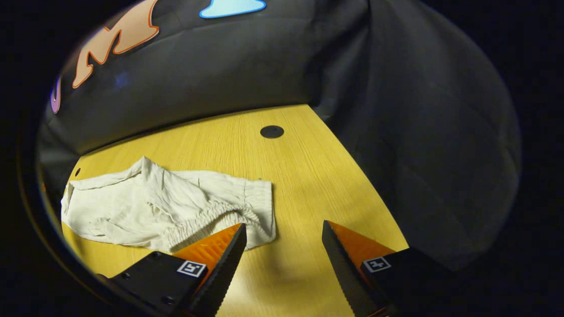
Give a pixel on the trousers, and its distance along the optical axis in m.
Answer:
(159,207), 0.193 m

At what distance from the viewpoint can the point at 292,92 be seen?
0.411m

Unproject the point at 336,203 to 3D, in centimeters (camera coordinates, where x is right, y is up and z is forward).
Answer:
(8.3, -7.8, 23.0)

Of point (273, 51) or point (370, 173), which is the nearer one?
point (273, 51)

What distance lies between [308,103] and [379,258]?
1.539 ft

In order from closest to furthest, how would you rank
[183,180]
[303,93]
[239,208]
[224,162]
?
[239,208], [183,180], [224,162], [303,93]

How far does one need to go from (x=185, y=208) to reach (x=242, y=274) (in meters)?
0.134

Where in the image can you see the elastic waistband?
(210, 215)

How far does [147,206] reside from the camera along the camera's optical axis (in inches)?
7.53

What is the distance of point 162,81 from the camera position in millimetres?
265

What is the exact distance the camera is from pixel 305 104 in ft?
1.513

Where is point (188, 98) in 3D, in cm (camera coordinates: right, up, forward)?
(-23.4, 17.2, 33.0)

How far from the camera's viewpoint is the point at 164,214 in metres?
0.189

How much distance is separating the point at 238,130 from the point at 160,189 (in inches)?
9.02

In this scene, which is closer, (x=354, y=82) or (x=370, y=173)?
(x=354, y=82)

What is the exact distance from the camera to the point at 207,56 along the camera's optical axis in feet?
0.863

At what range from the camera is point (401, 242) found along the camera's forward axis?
0.560 ft

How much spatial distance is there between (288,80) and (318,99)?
12.3cm

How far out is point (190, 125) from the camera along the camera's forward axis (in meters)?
0.389
